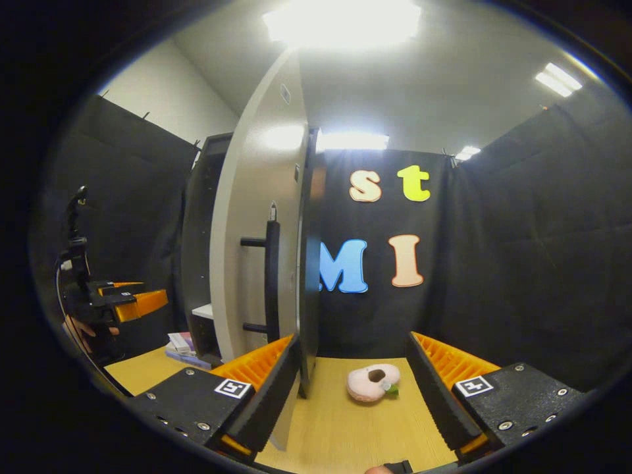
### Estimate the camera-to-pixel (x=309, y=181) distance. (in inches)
19.0 inches

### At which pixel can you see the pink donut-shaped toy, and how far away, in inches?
(x=373, y=384), 19.5 inches

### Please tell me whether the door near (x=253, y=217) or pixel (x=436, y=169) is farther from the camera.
Pixel (x=436, y=169)

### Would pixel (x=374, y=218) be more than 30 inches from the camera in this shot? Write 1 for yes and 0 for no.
1

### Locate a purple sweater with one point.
Purple sweater not found

